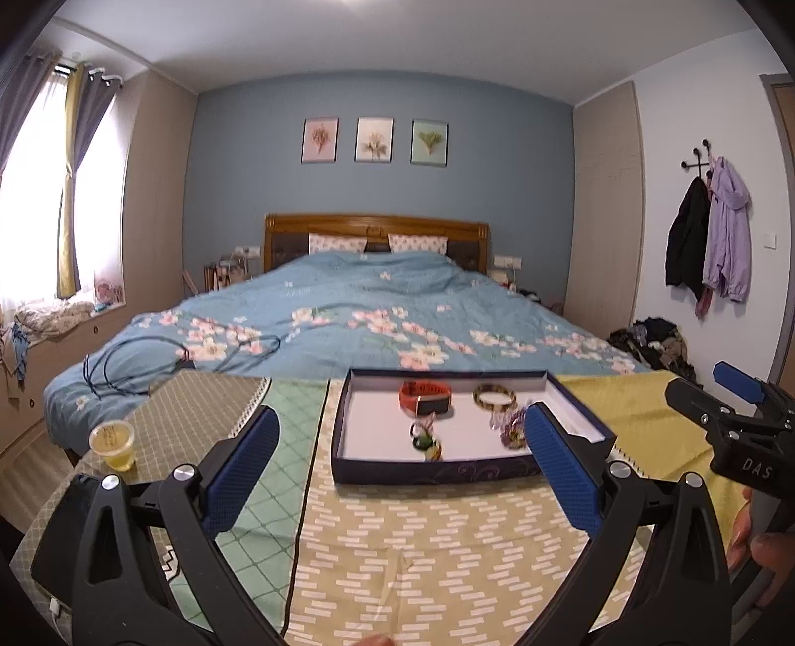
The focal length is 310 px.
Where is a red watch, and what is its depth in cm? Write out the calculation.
Pixel: (426, 398)
Endpoints: (399, 399), (451, 399)
Size in pixels = 451 − 399 = 52 px
Actual size ≈ 6.3 cm
Depth = focal length × actual size / size in pixels = 310 × 6.3 / 52 = 37.6 cm
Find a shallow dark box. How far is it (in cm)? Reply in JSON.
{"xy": [348, 447], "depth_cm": 29.1}
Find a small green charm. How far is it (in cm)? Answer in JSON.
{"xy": [426, 443], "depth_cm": 29.5}
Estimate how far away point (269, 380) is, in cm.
40.2
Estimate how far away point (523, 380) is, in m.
0.43
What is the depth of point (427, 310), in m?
1.20
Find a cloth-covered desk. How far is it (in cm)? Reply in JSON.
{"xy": [423, 547], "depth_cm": 18.0}
